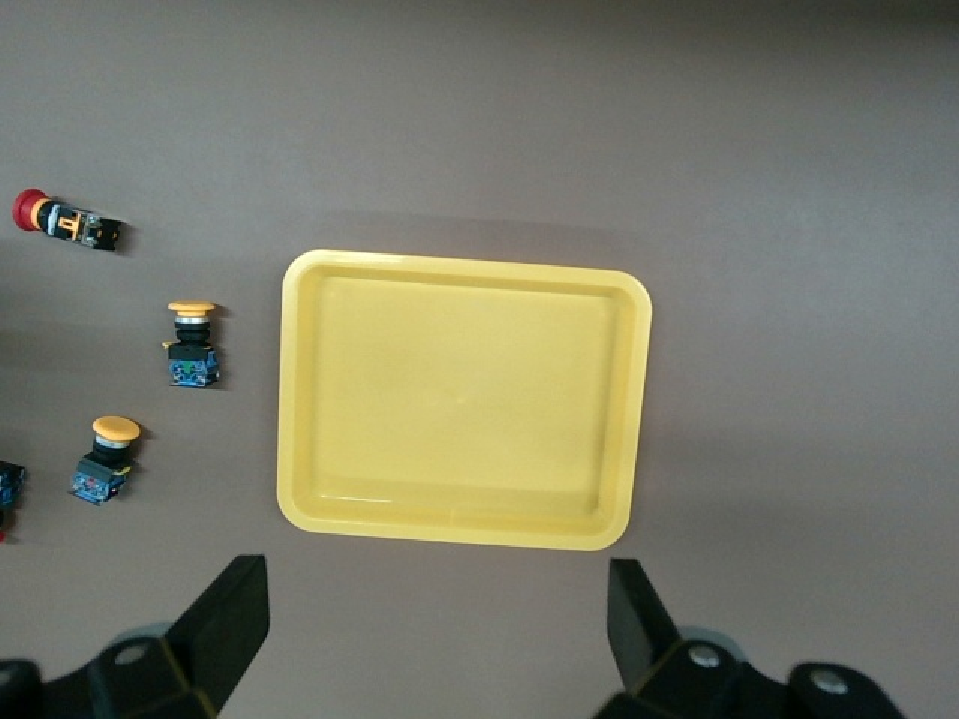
(1) Would the hand remain short of the yellow tray near <466, 399> following a 30cm forward move along its axis? (Y/N)
Solution: Y.
